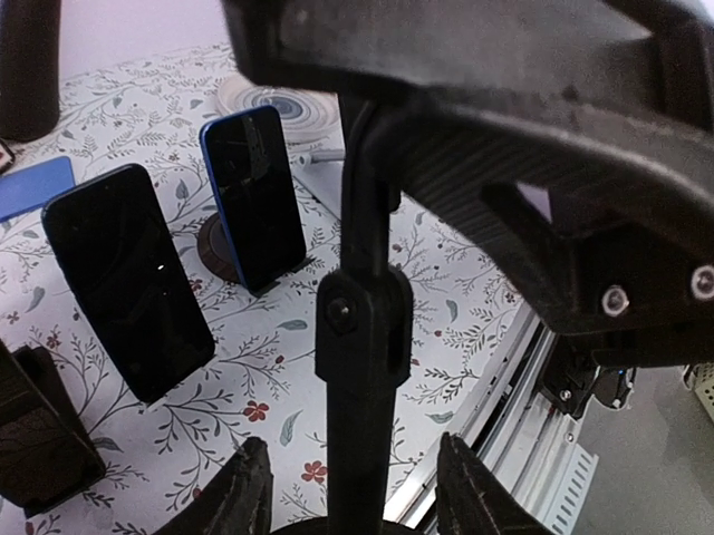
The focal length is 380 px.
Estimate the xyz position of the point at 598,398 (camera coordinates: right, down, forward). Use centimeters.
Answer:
(28.8, 16.0, 36.4)

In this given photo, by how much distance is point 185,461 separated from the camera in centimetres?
22.4

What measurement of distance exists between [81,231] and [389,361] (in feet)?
0.607

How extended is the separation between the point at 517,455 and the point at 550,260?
0.313 meters

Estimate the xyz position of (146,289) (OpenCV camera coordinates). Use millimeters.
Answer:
(-127, 17, 211)

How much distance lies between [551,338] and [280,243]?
12.83 inches

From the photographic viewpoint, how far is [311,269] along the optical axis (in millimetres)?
364

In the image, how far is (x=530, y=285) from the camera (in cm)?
6.9

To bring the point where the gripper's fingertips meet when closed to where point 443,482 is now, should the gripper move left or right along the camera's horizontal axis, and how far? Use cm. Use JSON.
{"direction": "right", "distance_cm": 2.2}

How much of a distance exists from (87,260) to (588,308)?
22.6 cm

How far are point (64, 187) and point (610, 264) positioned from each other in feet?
1.468

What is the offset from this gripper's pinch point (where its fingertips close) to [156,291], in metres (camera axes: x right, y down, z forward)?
(-0.124, -0.033, 0.123)

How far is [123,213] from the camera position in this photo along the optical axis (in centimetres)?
19.1

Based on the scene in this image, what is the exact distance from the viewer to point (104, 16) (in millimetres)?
419

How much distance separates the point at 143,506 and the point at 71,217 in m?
0.191

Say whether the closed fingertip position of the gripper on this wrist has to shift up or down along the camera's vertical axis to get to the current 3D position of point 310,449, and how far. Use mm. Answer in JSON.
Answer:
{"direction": "down", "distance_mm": 87}

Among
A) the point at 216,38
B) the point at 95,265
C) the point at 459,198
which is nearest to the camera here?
the point at 459,198

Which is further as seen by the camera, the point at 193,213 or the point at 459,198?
the point at 193,213

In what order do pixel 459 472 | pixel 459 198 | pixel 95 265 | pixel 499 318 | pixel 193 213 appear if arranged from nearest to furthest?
pixel 459 198
pixel 459 472
pixel 95 265
pixel 193 213
pixel 499 318

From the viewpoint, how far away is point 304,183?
1.414ft

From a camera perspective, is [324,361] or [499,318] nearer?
[324,361]

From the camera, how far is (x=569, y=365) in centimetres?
37.0

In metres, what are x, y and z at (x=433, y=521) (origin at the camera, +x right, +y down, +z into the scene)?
(0.063, 0.203, 0.247)

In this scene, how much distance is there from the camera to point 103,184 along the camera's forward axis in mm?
178

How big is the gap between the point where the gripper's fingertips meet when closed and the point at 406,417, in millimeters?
222

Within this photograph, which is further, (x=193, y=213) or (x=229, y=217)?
(x=193, y=213)

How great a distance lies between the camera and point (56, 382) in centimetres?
21.6
